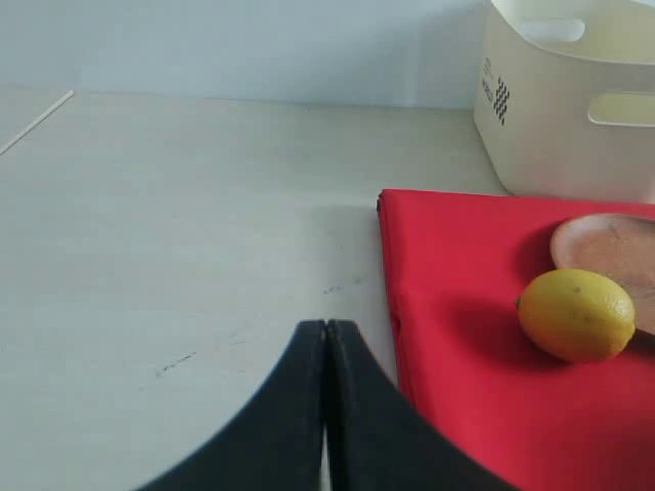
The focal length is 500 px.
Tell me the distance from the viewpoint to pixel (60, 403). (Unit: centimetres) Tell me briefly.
From the lens, pixel (60, 403) is about 30.4 centimetres away.
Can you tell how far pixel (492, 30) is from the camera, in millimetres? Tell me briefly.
In camera coordinates, pixel (492, 30) has a depth of 527 millimetres.
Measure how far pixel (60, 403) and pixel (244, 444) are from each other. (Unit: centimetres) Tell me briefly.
In the real scene, pixel (60, 403) and pixel (244, 444) are separated by 28.9 centimetres, point to point.
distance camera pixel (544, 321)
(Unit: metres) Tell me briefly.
In this image, the depth of pixel (544, 321) is roughly 0.301 metres.
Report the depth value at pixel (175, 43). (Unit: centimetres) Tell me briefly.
The estimated depth of pixel (175, 43) from the camera is 63.7 centimetres.
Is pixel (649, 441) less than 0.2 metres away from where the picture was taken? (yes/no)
No
